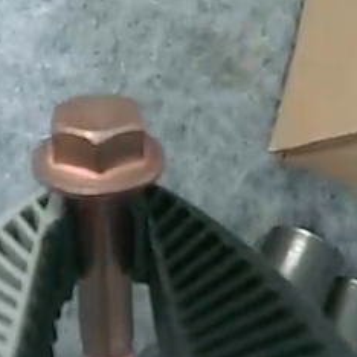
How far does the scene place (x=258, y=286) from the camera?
102mm

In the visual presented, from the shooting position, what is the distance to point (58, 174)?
0.115 metres

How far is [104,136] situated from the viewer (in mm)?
111

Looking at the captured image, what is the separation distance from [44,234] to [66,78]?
0.301 feet

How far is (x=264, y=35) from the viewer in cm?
21.9

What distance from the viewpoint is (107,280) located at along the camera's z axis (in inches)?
4.97

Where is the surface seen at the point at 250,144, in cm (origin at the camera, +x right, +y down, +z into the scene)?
(2.2, -1.1, 21.4)

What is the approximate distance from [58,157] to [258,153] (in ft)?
0.360

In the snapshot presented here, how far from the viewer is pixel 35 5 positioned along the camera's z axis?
0.192 m

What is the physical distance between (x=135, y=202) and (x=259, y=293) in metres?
0.030

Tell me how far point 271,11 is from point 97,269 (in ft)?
0.415

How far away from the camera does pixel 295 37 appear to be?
22.2 centimetres

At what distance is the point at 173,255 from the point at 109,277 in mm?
20

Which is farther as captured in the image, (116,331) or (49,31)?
(49,31)

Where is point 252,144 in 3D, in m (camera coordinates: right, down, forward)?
(0.023, -0.011, 0.215)

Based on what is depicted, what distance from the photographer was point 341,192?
207mm

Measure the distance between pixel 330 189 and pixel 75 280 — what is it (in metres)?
0.104

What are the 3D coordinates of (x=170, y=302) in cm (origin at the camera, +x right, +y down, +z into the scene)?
(-0.1, 1.8, 10.3)

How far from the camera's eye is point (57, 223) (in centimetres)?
11.4

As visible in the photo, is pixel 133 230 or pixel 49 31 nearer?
pixel 133 230
